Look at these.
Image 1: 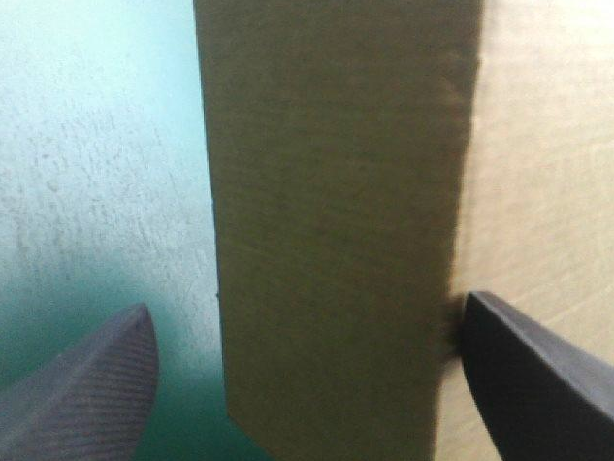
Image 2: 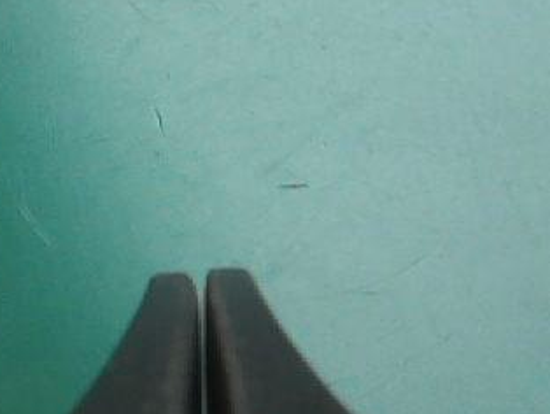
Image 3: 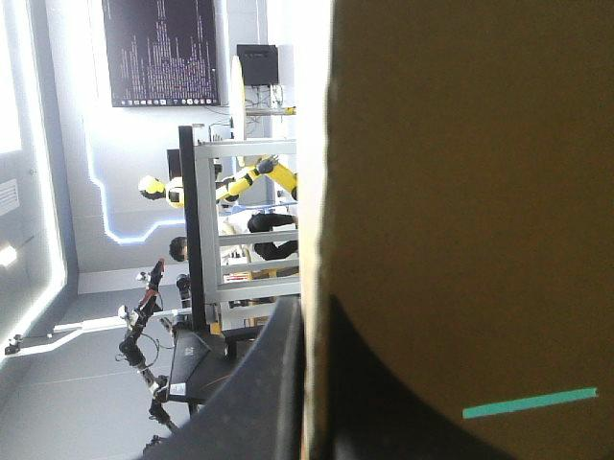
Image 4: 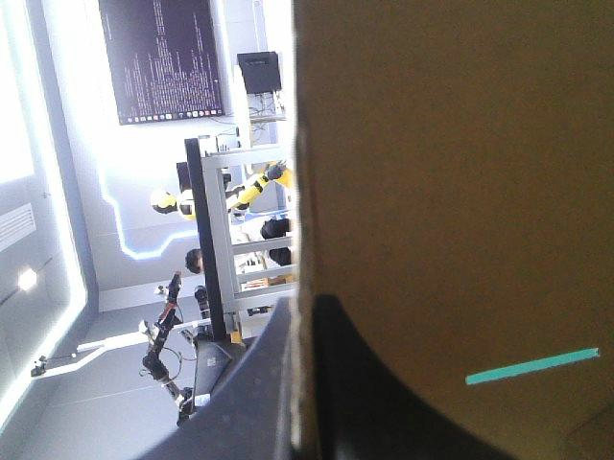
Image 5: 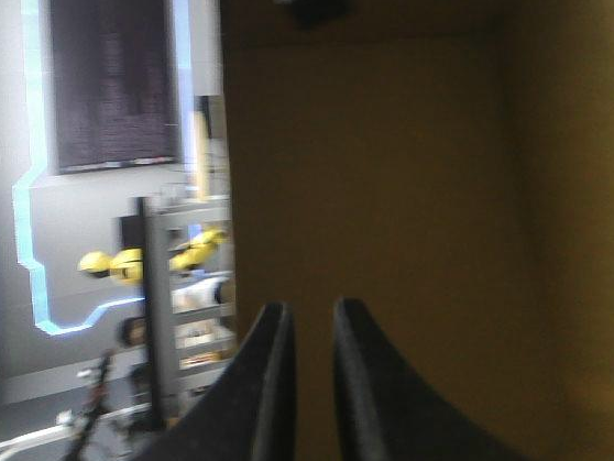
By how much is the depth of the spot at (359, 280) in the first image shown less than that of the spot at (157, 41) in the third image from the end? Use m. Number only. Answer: 4.383
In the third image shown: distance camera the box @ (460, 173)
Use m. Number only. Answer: 0.099
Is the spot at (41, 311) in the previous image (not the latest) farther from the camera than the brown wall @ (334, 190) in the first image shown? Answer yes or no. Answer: yes
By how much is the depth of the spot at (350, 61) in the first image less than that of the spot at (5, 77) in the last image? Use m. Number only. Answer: 3.961
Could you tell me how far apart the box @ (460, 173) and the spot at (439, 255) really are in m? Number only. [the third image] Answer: 0.019
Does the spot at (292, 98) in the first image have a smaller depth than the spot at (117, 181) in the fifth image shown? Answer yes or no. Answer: yes
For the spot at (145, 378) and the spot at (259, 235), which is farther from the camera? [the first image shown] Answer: spot at (259, 235)
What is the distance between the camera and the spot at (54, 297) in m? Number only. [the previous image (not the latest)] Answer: 4.359
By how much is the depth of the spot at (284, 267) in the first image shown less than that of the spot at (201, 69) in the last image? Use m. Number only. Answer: 4.460
